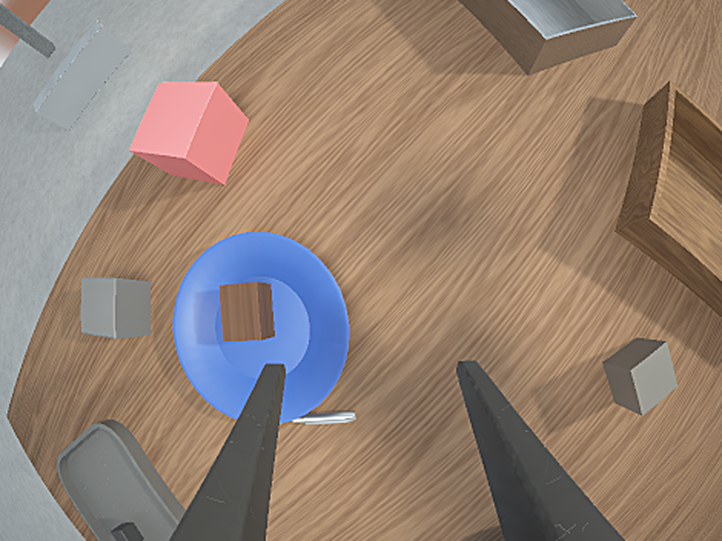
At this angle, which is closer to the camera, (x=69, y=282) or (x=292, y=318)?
(x=292, y=318)

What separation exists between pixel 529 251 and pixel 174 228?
11.68 inches

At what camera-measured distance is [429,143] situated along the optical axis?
0.26 metres

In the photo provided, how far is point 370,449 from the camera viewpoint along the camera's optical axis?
0.24 metres

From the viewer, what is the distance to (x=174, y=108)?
21.8cm

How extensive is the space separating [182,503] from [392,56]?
46.6 centimetres

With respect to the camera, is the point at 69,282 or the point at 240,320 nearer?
the point at 240,320

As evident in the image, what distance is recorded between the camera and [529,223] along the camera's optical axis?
242 mm

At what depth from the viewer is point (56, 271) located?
4.271ft

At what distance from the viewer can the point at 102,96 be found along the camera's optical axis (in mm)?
1374

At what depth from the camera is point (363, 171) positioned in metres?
0.26

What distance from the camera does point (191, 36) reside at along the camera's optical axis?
132.7 centimetres

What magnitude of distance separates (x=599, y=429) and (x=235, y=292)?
30.9 cm

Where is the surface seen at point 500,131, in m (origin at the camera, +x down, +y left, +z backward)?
(-0.113, -0.113, -0.251)

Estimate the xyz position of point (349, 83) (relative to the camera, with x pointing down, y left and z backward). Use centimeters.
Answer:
(-16.1, 1.0, -27.0)

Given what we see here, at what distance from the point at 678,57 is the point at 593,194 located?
10.66 inches
